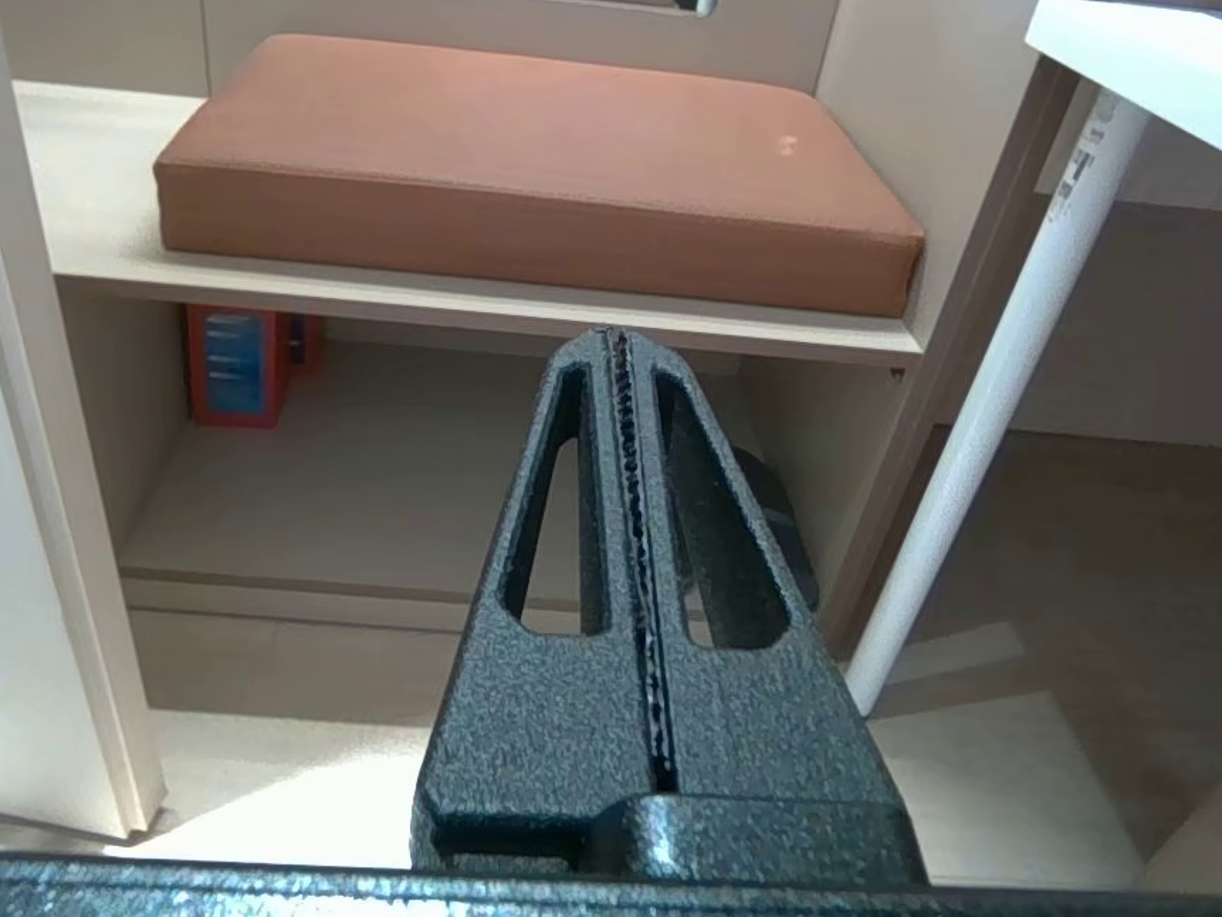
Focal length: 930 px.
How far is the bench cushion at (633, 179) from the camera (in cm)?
86.9
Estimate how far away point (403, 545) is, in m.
1.071
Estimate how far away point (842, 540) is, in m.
0.986
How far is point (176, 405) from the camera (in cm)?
113.2
